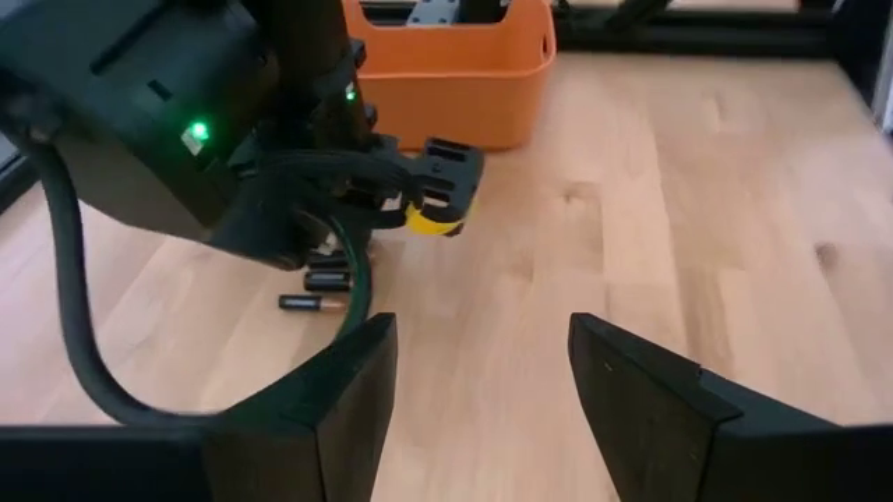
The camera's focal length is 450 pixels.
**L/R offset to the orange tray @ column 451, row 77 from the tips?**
0.010 m left

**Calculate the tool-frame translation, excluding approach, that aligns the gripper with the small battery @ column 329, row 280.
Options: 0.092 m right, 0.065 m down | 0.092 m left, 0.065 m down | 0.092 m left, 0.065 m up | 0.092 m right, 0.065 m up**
0.092 m left, 0.065 m down

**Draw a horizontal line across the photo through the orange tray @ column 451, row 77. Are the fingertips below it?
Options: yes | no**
yes

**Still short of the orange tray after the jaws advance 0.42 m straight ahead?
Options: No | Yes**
No

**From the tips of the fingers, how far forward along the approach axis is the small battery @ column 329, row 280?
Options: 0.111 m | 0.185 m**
0.185 m

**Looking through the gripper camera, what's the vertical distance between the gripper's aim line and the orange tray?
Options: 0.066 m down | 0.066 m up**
0.066 m up

